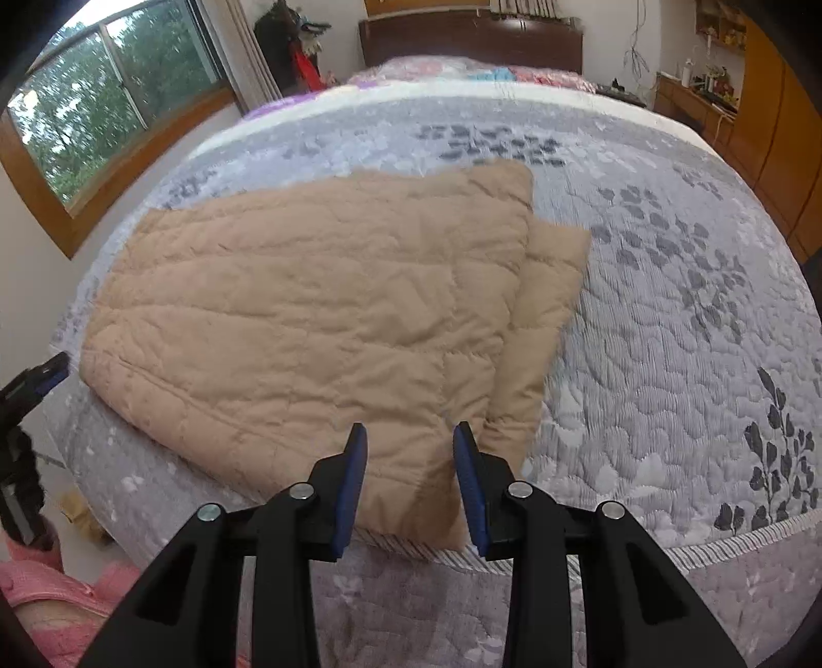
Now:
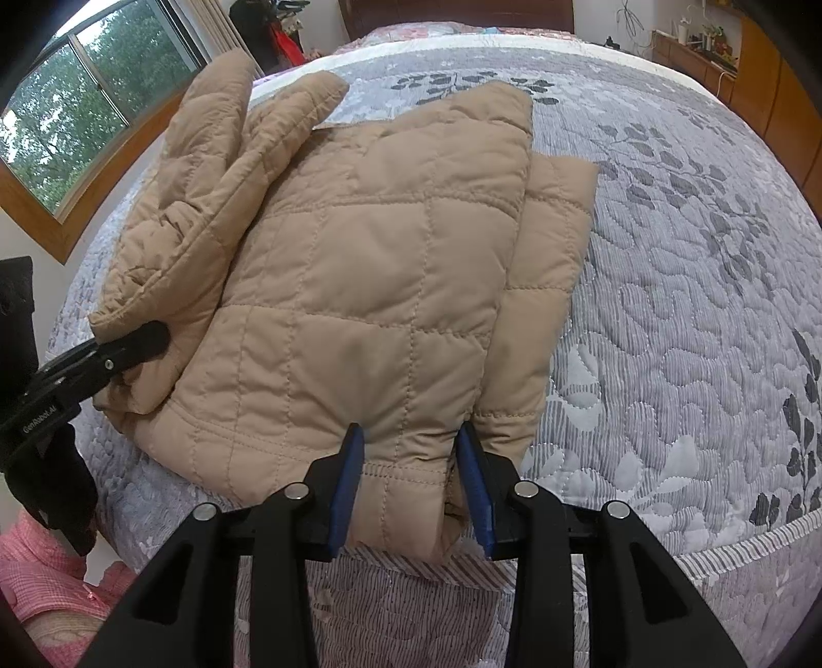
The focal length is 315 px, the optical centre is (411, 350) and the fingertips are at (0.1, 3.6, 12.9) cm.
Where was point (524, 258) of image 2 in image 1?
[525, 303]
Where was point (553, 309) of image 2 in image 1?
[547, 340]
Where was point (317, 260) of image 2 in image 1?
[370, 303]
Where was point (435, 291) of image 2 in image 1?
[460, 326]
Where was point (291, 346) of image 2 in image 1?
[346, 365]
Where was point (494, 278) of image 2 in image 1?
[502, 316]
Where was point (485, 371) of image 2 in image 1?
[494, 385]
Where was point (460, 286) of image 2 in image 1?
[478, 321]
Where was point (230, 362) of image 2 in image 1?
[285, 375]
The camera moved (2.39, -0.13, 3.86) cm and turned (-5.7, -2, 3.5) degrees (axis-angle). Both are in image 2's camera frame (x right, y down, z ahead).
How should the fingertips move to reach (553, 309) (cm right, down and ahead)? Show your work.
In image 1: (547, 340)
Lens distortion: too large to triangulate
Depth ~ 11.9 cm
Right of the camera ~ 5.8 cm
Down from the camera ~ -1.7 cm
Offset = (right, down, depth) - fingertips = (5.8, -1.7, 11.9) - (0.1, 3.6, 12.9) = (5.7, -5.3, -1.0) cm
Between the fingers? no
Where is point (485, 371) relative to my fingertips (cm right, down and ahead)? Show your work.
In image 1: (494, 385)
Lens distortion: too large to triangulate
Depth ~ 11.9 cm
Right of the camera = (x - centre x) * depth / focal length = (485 - 411) * 11.9 / 315 = 2.8 cm
Down from the camera = (y - centre y) * depth / focal length = (371 - 350) * 11.9 / 315 = 0.8 cm
Offset = (right, down, depth) - fingertips = (2.8, 0.8, 11.9) - (0.1, 3.6, 12.9) = (2.7, -2.8, -1.0) cm
Between the fingers? no
